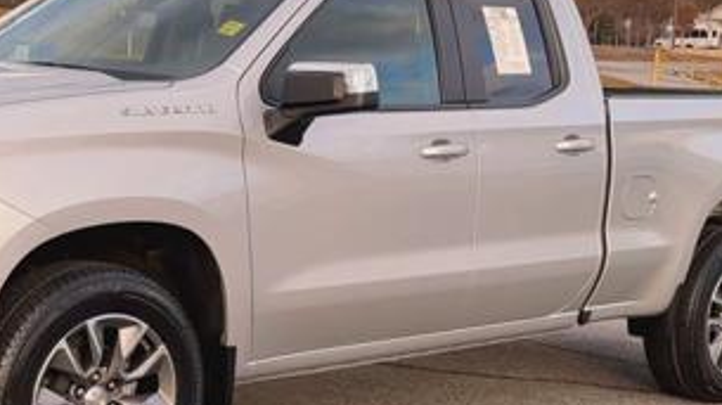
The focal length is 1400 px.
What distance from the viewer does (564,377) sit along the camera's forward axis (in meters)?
7.07

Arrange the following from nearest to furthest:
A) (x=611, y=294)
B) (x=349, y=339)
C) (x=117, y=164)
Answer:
(x=117, y=164)
(x=349, y=339)
(x=611, y=294)

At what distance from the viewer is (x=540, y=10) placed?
610 centimetres

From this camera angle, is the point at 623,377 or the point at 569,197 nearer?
the point at 569,197

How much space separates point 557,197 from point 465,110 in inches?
23.8

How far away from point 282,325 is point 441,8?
151cm

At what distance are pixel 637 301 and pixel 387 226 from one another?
65.4 inches

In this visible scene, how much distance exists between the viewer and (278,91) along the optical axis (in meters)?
4.81

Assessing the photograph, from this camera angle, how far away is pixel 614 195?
6058mm

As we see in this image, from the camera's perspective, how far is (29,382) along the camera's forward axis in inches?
161

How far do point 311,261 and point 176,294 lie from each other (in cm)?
48

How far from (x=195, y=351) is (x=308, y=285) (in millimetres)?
540

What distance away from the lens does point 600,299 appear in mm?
6128

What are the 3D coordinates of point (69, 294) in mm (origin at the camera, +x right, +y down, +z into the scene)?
(-879, 279, 4177)

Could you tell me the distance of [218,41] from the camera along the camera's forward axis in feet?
16.2

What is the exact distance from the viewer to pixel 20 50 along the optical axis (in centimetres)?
538

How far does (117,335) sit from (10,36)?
5.76ft

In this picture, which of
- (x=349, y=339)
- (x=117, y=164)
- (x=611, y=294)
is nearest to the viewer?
(x=117, y=164)

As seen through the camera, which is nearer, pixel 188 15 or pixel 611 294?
pixel 188 15

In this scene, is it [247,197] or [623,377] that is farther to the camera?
[623,377]

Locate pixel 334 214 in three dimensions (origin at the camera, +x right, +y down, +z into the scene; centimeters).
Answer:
(-9, 4, 494)

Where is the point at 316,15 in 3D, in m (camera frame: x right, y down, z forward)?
(-0.16, -0.68, 5.09)

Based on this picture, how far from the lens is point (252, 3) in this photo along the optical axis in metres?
5.11
